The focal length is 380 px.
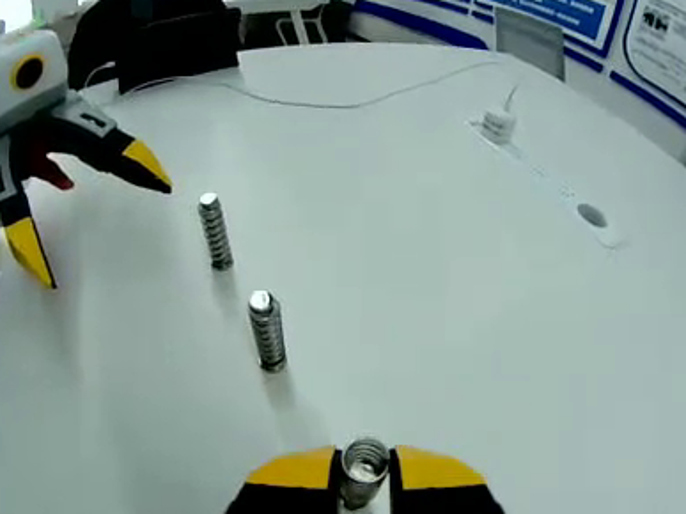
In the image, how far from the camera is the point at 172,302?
235 millimetres

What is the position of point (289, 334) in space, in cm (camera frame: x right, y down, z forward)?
(-3.3, 4.7, 22.5)

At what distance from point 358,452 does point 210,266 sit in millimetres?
188

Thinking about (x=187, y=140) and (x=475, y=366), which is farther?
(x=187, y=140)

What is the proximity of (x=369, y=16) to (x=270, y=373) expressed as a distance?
13.679 feet

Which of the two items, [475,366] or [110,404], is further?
[475,366]

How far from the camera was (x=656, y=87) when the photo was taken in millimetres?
1272

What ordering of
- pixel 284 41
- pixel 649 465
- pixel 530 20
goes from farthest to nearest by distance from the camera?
pixel 284 41, pixel 530 20, pixel 649 465

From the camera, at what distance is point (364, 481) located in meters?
0.106

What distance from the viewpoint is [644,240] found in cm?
33.4

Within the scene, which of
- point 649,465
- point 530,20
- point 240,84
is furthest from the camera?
point 530,20

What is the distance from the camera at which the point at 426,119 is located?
1.552 ft

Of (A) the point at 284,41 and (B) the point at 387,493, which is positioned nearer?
(B) the point at 387,493

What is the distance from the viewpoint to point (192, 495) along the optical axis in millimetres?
148

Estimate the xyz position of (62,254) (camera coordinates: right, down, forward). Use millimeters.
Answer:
(-244, -5, 259)

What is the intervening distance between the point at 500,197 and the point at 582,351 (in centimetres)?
18.2

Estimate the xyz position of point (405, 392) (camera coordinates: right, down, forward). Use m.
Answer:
(0.035, 0.077, 0.200)

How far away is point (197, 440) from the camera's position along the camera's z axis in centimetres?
17.0

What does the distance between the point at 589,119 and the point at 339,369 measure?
0.755m

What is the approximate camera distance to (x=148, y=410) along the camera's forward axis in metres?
0.178

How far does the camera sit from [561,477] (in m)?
0.159

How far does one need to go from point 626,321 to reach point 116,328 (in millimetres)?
392

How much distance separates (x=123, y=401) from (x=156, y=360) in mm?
34
